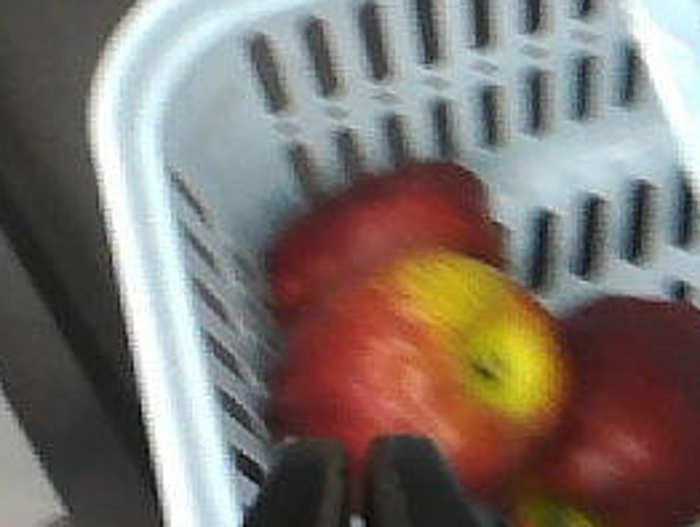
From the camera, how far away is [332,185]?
0.43 m

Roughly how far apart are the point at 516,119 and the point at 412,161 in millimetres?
37

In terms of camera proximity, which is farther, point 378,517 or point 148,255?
point 148,255

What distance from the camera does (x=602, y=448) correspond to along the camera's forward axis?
0.38 metres

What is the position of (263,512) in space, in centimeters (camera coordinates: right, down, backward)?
(-0.7, 1.9, -10.1)

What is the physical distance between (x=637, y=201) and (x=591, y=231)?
20 mm

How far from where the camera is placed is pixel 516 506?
400 mm

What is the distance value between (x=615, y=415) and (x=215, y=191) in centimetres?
13.4

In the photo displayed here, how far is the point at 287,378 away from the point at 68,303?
125 millimetres

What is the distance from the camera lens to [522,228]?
466mm

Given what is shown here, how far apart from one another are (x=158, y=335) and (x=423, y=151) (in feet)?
0.45

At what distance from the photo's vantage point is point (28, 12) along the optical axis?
538 millimetres

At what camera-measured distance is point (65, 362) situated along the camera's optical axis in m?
0.42

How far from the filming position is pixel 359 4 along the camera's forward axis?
367mm

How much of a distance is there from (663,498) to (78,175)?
0.25m

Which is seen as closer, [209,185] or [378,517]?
[378,517]

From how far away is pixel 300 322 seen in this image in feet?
1.23

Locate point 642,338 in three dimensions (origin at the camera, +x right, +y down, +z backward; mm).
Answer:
(88, 23, -400)

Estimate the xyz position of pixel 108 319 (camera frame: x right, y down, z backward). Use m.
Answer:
(-0.084, 0.019, -0.460)

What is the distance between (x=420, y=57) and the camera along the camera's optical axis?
38.9 cm
